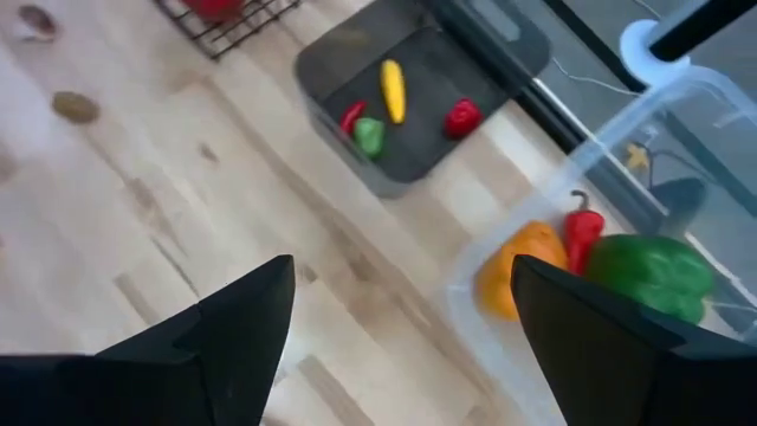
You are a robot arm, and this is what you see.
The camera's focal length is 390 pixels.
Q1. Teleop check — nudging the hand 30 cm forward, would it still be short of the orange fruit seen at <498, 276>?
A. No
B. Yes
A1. A

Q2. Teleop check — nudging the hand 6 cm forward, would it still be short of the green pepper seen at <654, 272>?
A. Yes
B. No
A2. A

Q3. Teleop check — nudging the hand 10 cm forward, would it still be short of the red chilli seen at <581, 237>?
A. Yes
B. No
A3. A

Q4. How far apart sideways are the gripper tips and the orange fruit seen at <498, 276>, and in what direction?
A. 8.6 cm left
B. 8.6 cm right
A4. B

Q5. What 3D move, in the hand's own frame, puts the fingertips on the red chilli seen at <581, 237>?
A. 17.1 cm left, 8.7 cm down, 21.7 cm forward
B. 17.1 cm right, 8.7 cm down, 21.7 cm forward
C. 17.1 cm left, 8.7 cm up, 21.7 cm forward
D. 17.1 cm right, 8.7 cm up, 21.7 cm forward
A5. B

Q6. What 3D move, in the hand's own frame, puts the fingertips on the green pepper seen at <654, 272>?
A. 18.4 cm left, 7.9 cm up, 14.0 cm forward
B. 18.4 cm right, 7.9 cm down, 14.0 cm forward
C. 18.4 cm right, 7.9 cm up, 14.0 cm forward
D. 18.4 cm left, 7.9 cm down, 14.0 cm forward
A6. B

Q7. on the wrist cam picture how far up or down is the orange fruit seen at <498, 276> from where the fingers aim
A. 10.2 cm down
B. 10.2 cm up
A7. A

